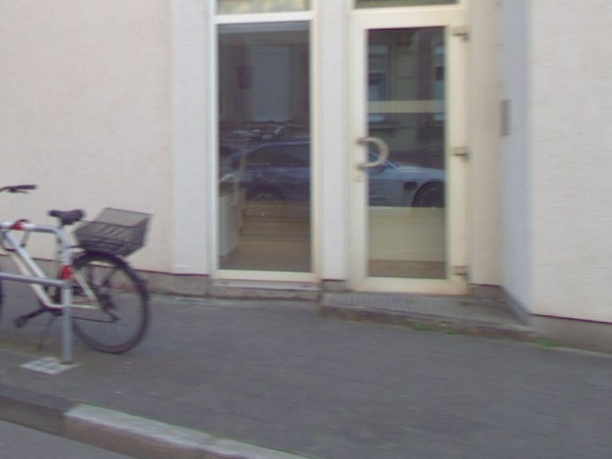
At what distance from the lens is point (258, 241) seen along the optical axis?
9.30 meters

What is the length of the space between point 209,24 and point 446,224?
3.03 meters

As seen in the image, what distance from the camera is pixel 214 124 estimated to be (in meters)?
7.02

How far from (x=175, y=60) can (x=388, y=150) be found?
1.91m

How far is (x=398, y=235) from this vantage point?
8.37 m

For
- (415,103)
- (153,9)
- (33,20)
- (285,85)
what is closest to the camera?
(153,9)

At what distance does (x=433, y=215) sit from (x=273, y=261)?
1.87m

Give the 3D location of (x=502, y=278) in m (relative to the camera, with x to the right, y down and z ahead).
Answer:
(1.48, 0.34, 6.94)

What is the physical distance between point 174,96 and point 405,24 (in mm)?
1976

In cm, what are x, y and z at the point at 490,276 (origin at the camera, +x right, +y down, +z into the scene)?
(139, 34, 697)

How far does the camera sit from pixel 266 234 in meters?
9.52

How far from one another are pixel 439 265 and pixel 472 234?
1.34m

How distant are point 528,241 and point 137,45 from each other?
350cm

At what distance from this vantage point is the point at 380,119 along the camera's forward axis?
702cm

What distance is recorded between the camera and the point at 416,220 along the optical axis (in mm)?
8353

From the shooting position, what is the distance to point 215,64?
697 centimetres

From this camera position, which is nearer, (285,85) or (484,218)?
(484,218)

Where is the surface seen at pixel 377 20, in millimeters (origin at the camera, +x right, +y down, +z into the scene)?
(578, -1662, 6859)

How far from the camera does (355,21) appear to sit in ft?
22.5

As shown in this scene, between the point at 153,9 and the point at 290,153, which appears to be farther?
the point at 290,153

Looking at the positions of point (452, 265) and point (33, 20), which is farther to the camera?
point (33, 20)

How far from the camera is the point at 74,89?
7.40m

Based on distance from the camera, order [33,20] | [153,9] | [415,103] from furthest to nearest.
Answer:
[415,103], [33,20], [153,9]
